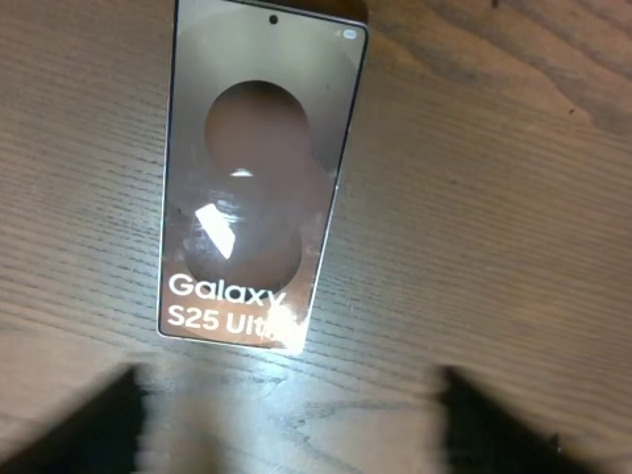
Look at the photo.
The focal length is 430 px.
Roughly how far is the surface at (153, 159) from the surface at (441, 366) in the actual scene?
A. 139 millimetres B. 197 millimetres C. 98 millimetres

B.

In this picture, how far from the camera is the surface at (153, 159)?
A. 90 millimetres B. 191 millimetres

B.

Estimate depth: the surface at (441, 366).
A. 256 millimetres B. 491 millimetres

A.

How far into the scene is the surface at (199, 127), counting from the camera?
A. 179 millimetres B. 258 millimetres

A.

